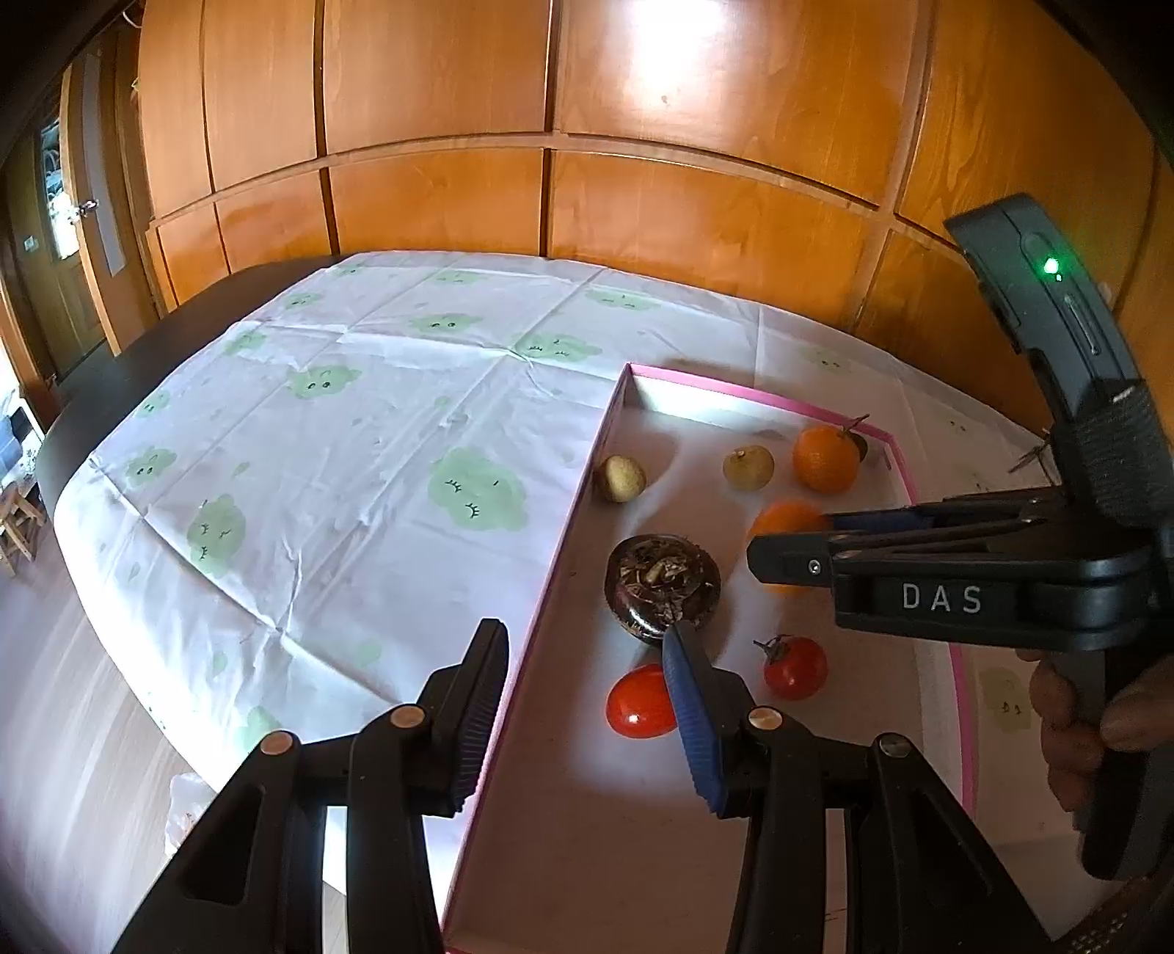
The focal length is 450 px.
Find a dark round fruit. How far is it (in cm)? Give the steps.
Location: (662, 581)
Endpoints: (609, 607), (713, 561)
Apparent size = √((713 - 609)² + (607 - 561)²) = 114 px
Actual size ≈ 4.6 cm
Depth = focal length · actual size / apparent size = 450 · 4.6 / 114 = 18.2 cm
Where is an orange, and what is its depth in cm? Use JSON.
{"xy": [825, 455], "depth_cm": 22.8}
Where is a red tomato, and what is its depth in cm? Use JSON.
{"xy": [637, 700], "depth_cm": 14.2}
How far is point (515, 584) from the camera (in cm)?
19.8
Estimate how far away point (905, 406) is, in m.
0.345
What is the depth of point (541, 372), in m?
0.309
